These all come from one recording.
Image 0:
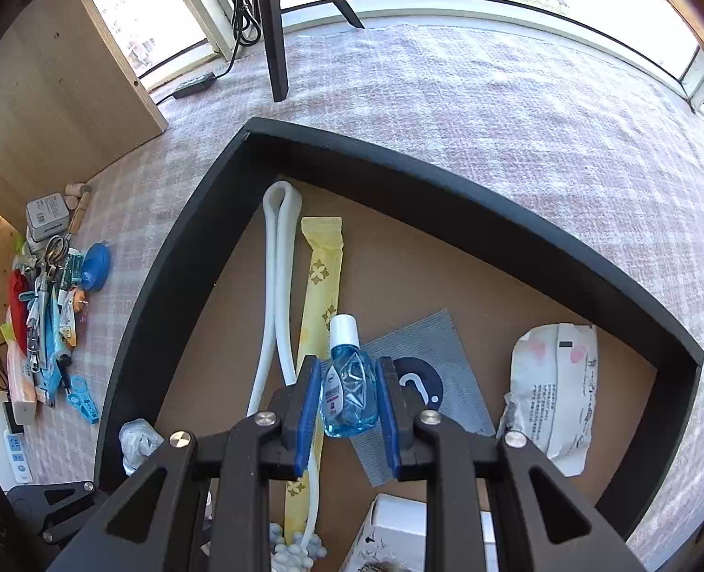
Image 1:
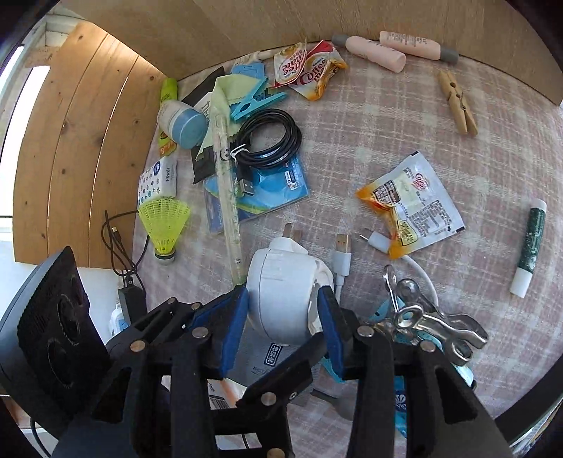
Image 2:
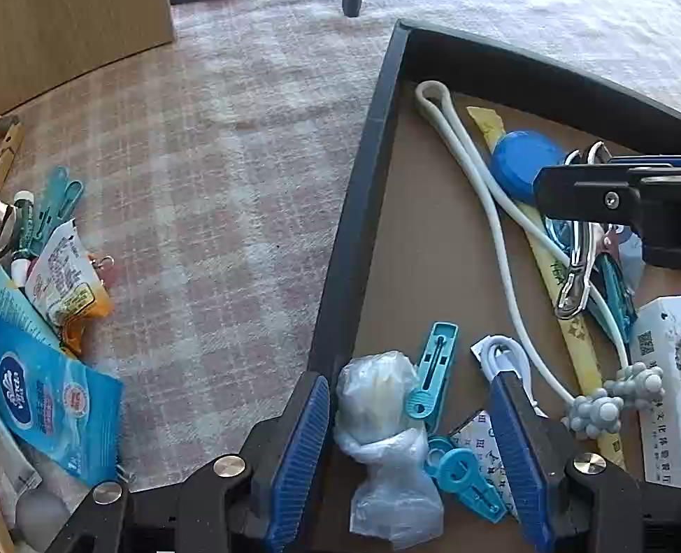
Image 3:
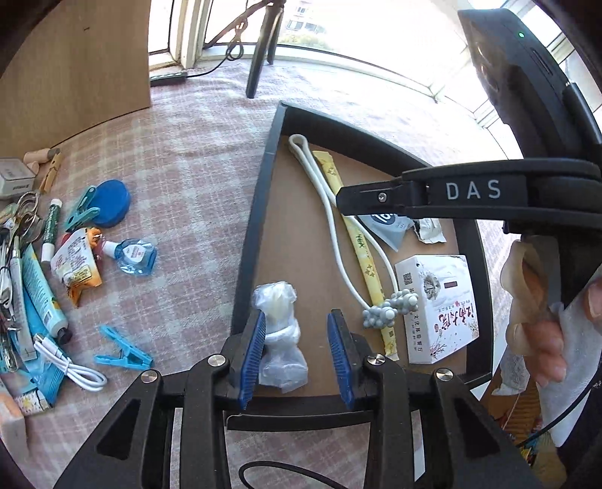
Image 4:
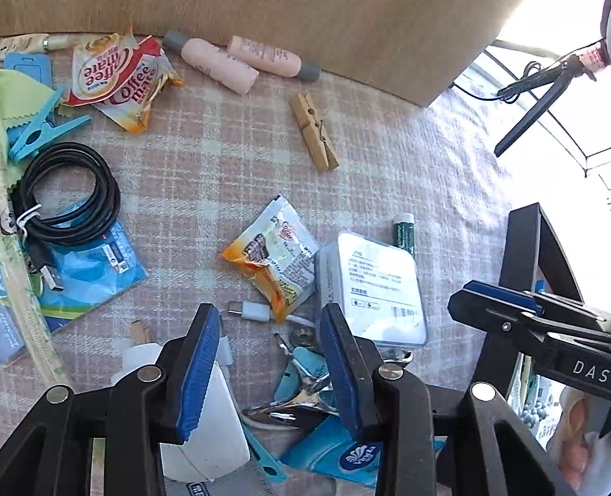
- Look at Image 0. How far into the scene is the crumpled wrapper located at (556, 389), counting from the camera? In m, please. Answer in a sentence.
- The crumpled wrapper located at (556, 389) lies at roughly 0.108 meters from the camera.
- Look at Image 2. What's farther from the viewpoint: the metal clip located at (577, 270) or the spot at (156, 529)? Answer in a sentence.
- Of the metal clip located at (577, 270) and the spot at (156, 529), the more distant from the viewpoint is the metal clip located at (577, 270).
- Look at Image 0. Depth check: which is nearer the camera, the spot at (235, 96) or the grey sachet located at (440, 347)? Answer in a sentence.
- In the comparison between the spot at (235, 96) and the grey sachet located at (440, 347), the closer to the camera is the grey sachet located at (440, 347).
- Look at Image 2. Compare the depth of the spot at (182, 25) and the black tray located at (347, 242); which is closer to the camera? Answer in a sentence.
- Of the spot at (182, 25) and the black tray located at (347, 242), the shallower in depth is the black tray located at (347, 242).
